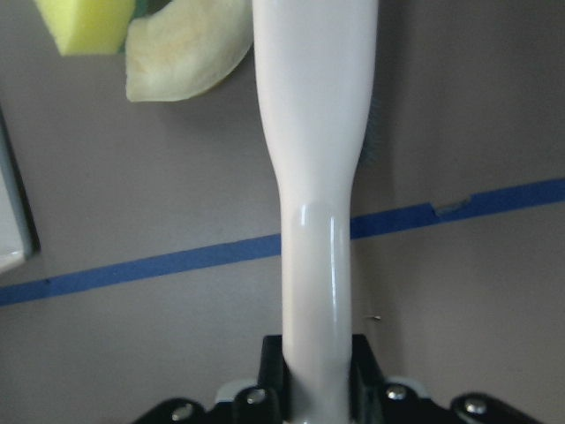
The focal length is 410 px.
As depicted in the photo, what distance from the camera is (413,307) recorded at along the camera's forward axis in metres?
0.187

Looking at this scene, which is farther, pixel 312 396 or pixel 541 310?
pixel 541 310

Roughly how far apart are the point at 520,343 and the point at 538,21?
0.136 m

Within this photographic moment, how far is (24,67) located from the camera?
19.6 cm

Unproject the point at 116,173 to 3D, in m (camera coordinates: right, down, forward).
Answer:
(-0.080, -0.019, 0.197)

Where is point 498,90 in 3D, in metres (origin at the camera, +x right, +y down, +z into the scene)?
(0.088, -0.051, 0.168)

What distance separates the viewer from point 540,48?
0.164 metres

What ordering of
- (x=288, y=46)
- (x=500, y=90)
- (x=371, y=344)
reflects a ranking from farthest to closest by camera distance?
1. (x=371, y=344)
2. (x=500, y=90)
3. (x=288, y=46)

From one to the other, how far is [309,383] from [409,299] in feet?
0.244

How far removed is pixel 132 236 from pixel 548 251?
189mm

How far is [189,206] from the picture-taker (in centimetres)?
19.4

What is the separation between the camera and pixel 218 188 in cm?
19.1

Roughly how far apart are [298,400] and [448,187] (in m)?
0.107

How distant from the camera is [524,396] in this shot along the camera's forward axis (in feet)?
0.609

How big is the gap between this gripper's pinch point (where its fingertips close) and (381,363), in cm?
4.9

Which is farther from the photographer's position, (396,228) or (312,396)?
(396,228)

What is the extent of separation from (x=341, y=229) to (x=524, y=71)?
4.14 inches

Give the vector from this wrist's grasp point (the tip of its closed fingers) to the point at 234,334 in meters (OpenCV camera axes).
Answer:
(-0.036, 0.001, 0.040)

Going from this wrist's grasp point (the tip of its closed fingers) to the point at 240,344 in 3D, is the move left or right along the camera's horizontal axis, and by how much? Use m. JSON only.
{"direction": "left", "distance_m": 0.033}

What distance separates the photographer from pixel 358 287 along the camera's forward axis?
18.9 cm

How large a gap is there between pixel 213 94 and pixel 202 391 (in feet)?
0.479

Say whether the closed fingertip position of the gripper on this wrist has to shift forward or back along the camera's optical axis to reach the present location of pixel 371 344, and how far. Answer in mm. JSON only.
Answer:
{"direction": "forward", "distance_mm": 32}

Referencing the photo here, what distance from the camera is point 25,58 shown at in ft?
0.640

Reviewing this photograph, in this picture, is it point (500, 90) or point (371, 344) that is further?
point (371, 344)

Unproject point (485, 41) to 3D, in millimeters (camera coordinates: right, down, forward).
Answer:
(82, -70, 166)

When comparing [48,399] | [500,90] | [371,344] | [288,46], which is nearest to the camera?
[288,46]

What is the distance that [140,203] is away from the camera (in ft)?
0.649
